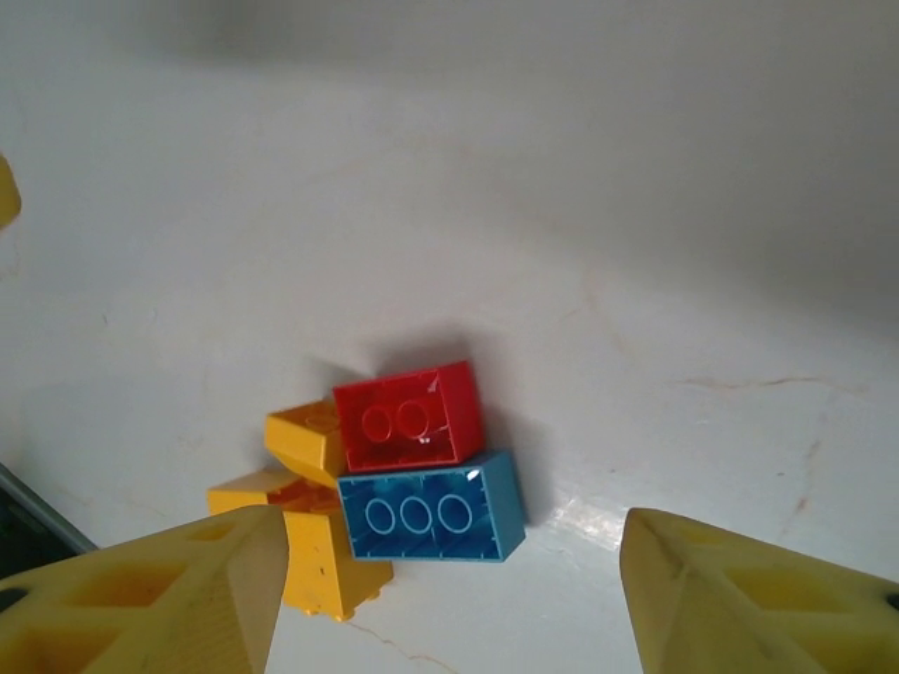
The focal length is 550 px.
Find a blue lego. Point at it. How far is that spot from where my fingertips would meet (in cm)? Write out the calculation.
Where the fingertips would meet: at (454, 534), depth ≈ 9.4 cm
Blue lego: at (457, 513), depth ≈ 18.4 cm
Forward = object depth - fingertip depth = 18.4 - 9.4 = 9.0 cm
Right of the fingertips ≈ 0.2 cm
Down from the fingertips ≈ 2.5 cm
Total distance = √(forward² + right² + down²) = √(9.0² + 0.2² + 2.5²) = 9.3 cm
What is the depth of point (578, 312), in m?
0.18
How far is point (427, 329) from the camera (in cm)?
20.7
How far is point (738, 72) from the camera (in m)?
0.15
